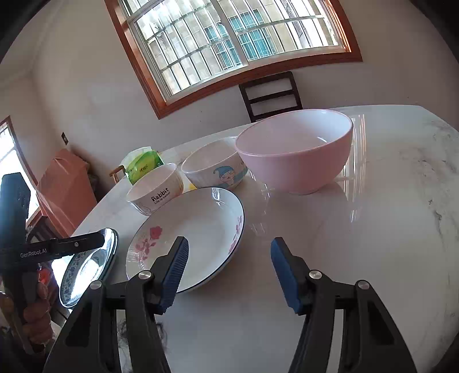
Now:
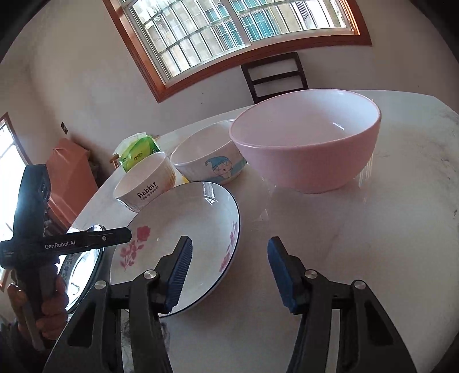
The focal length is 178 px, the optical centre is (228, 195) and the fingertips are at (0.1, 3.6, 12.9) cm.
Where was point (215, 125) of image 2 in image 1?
[219, 141]
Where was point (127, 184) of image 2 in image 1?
[140, 190]
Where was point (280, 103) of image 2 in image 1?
[276, 122]
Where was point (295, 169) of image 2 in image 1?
[287, 172]
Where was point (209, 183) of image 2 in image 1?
[217, 189]
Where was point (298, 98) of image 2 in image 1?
[290, 117]
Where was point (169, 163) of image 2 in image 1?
[179, 172]
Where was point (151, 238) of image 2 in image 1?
[162, 236]
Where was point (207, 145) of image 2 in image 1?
[214, 157]
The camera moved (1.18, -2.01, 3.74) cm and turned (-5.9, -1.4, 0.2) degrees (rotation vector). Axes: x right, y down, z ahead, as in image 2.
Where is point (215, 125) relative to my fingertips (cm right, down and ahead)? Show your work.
In image 1: (219, 141)
Lens distortion: small
Without the rotation = (219, 141) rotated by (5.9, 1.4, -0.2) degrees = (223, 120)
Disparity in x = 223 - 215 = 8 px, too small to triangulate
Depth ~ 27.0 cm
Right of the camera ~ -2.2 cm
Down from the camera ~ -11.3 cm
Offset = (right, down, depth) - fingertips = (-2.2, -11.3, 27.0) - (0.1, 3.6, 12.9) = (-2.3, -14.9, 14.1) cm
Would closing now pinch that exact spot? no
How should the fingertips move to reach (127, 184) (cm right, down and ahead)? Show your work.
In image 1: (140, 190)
Lens distortion: too large to triangulate
Depth ~ 28.7 cm
Right of the camera ~ -18.5 cm
Down from the camera ~ -2.0 cm
Offset = (right, down, depth) - fingertips = (-18.5, -2.0, 28.7) - (0.1, 3.6, 12.9) = (-18.6, -5.6, 15.8) cm
Would closing now pinch that exact spot? no
